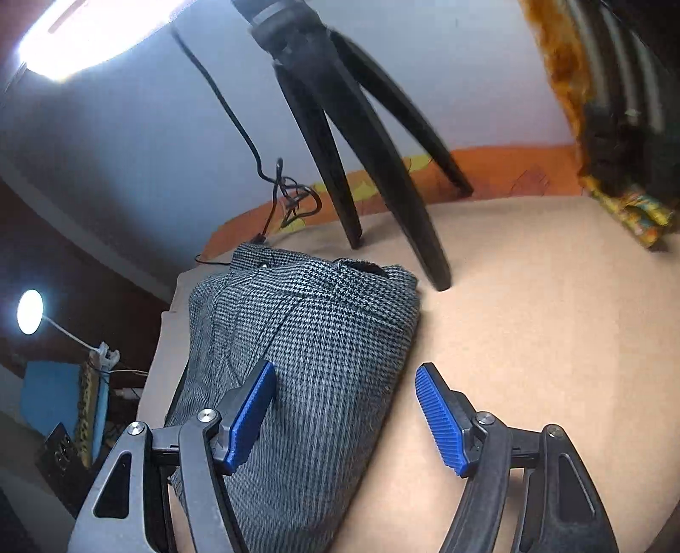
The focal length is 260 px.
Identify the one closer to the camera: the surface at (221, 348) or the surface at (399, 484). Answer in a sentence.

The surface at (399, 484) is in front.

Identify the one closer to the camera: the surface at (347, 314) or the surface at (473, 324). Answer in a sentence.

The surface at (347, 314) is in front.

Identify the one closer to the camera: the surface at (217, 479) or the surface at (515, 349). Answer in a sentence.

The surface at (217, 479) is in front.

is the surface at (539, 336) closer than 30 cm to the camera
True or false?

true

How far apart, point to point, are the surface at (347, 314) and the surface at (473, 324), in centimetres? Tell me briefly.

8.3 cm

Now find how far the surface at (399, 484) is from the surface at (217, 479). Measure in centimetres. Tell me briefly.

~11.6 cm

